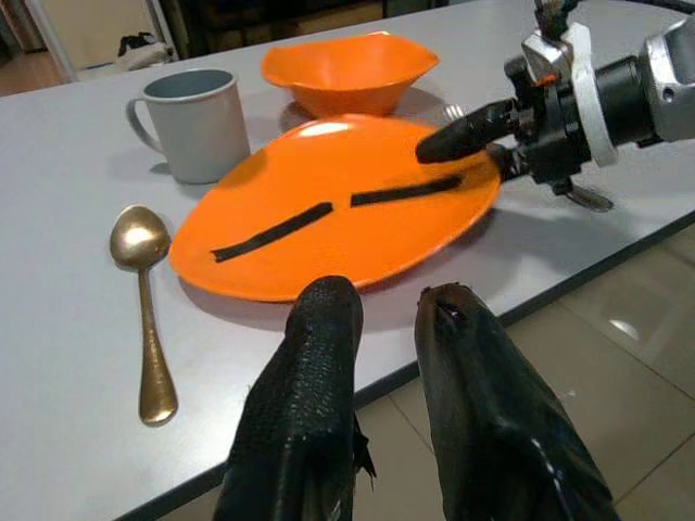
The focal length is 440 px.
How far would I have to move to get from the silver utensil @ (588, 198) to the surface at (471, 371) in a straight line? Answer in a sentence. The actual distance between the silver utensil @ (588, 198) and the surface at (471, 371) is close to 12.6 in.
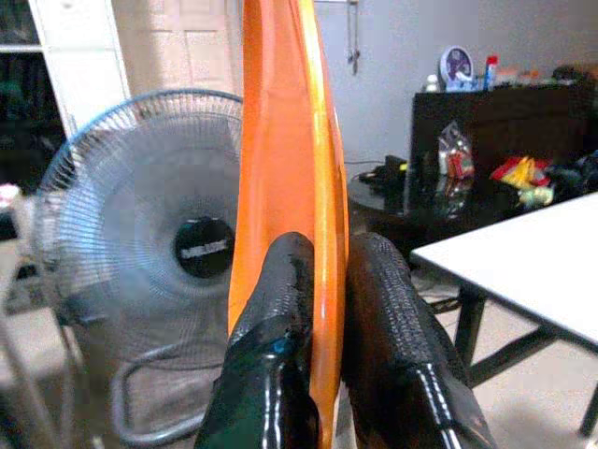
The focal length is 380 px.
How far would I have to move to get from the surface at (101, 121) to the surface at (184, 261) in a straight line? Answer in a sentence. The actual distance between the surface at (101, 121) and the surface at (184, 261) is close to 8.7 in.
